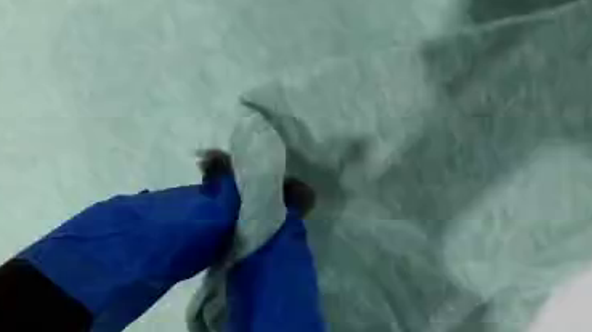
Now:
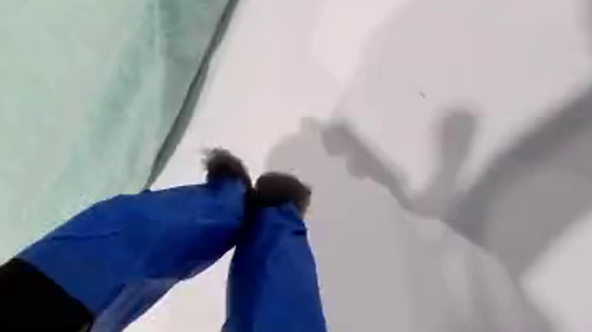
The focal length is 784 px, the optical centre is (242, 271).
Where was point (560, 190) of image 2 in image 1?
out of view
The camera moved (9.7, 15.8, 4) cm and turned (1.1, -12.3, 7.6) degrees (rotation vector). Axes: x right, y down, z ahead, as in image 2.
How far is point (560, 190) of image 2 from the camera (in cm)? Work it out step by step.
In image 1: out of view, so can't triangulate
Depth ≈ 18.7 cm
